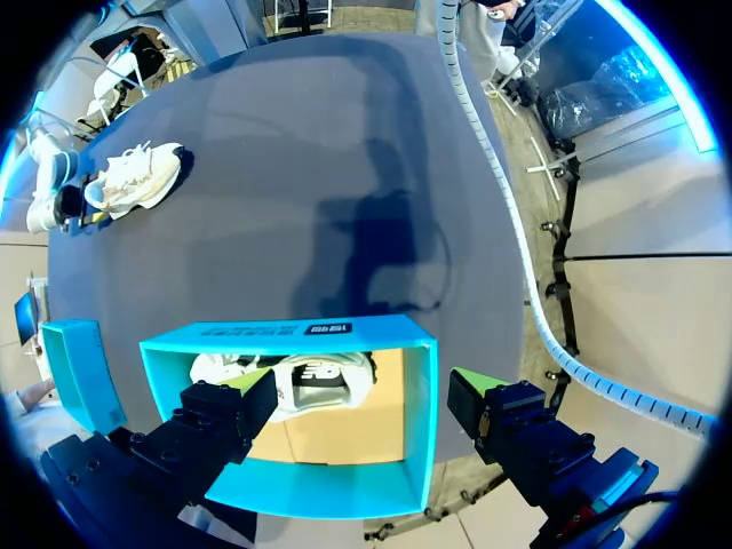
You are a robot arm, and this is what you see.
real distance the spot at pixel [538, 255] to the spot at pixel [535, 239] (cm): 10
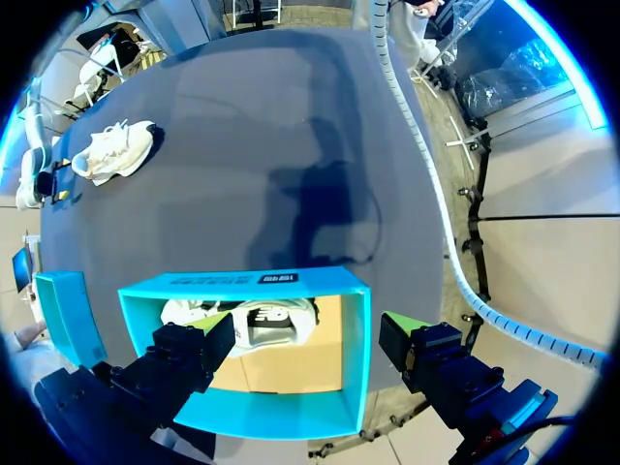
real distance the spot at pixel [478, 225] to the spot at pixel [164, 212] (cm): 171
